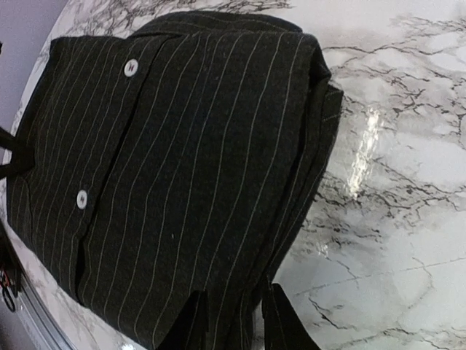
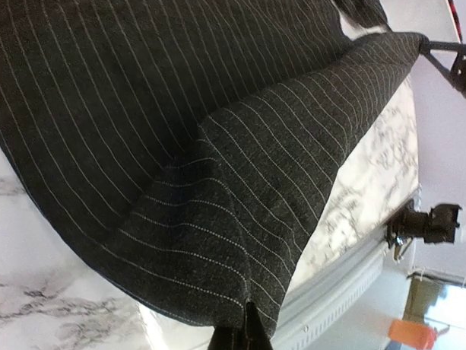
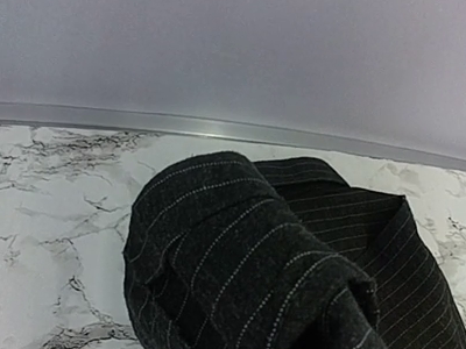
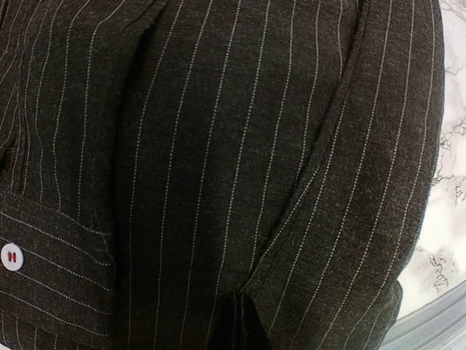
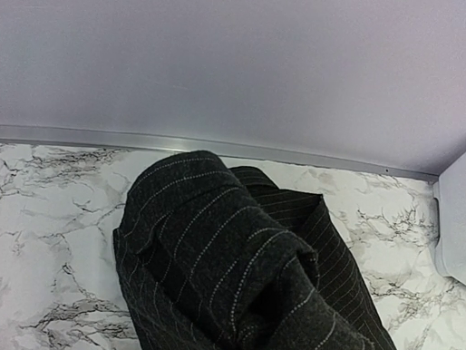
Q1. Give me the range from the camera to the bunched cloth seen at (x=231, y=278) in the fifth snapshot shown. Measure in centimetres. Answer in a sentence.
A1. The image puts the bunched cloth seen at (x=231, y=278) in the fifth snapshot shown at a depth of 9.4cm.

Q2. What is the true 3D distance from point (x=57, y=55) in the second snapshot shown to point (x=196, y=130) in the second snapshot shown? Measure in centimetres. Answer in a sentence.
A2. The actual distance between point (x=57, y=55) in the second snapshot shown and point (x=196, y=130) in the second snapshot shown is close to 11.6cm.

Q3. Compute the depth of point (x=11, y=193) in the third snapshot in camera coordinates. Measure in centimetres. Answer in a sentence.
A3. By my estimate, point (x=11, y=193) in the third snapshot is 31.6cm from the camera.

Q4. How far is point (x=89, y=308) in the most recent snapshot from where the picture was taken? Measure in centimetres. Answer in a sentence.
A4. From the lens, point (x=89, y=308) in the most recent snapshot is about 26.1cm away.

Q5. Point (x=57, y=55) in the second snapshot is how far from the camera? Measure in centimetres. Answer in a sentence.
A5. The image puts point (x=57, y=55) in the second snapshot at a depth of 12.7cm.

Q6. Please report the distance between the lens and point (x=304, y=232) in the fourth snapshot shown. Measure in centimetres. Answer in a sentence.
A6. Point (x=304, y=232) in the fourth snapshot shown appears at a camera distance of 10.2cm.

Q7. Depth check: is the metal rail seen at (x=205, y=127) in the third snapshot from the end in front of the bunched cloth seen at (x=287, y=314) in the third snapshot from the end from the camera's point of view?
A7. No

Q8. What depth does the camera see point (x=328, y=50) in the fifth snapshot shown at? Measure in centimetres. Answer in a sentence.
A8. The depth at point (x=328, y=50) in the fifth snapshot shown is 29.7cm.

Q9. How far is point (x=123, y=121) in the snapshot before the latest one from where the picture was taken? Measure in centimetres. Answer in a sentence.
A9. In camera coordinates, point (x=123, y=121) in the snapshot before the latest one has a depth of 8.8cm.

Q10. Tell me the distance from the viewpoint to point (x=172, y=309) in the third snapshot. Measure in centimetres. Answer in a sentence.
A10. The depth of point (x=172, y=309) in the third snapshot is 12.6cm.

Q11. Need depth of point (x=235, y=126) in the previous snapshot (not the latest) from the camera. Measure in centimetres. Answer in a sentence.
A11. Relative to the camera, point (x=235, y=126) in the previous snapshot (not the latest) sits at a depth of 9.4cm.

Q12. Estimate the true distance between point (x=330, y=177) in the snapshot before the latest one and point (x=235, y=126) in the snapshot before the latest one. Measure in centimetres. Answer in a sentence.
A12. In the real scene, point (x=330, y=177) in the snapshot before the latest one and point (x=235, y=126) in the snapshot before the latest one are separated by 4.6cm, point to point.

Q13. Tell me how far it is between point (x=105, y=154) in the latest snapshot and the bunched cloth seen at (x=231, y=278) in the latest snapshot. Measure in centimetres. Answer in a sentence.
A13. The estimated distance from the bunched cloth seen at (x=231, y=278) in the latest snapshot to point (x=105, y=154) in the latest snapshot is 30.6cm.

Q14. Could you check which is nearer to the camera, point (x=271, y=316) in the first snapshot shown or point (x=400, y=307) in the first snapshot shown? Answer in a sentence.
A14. Between point (x=271, y=316) in the first snapshot shown and point (x=400, y=307) in the first snapshot shown, the one that comes first in depth is point (x=271, y=316) in the first snapshot shown.

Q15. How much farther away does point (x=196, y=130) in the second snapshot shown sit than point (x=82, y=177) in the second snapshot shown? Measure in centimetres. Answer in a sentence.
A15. With point (x=82, y=177) in the second snapshot shown set to zero depth, point (x=196, y=130) in the second snapshot shown sits at 4.5cm.

